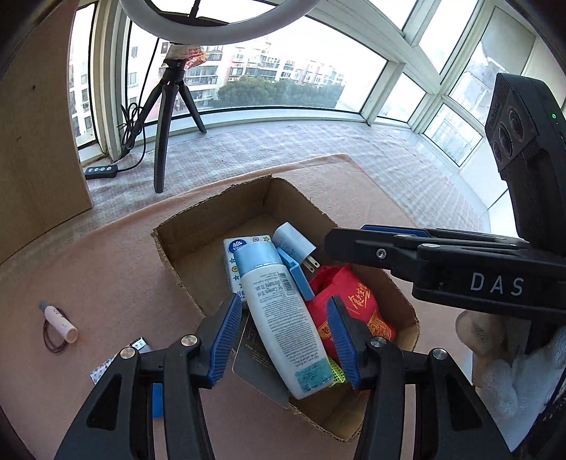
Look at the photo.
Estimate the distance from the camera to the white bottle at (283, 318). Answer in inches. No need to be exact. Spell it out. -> Six inches.
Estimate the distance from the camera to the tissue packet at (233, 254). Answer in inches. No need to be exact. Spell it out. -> Eight inches.
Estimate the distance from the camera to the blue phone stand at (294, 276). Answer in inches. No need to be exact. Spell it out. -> Seven inches.
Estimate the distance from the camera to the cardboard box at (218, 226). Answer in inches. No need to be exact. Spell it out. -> Ten inches.
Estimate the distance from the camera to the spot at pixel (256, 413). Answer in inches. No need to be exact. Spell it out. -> Six inches.
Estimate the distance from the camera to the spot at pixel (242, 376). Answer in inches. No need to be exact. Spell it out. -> Five inches.
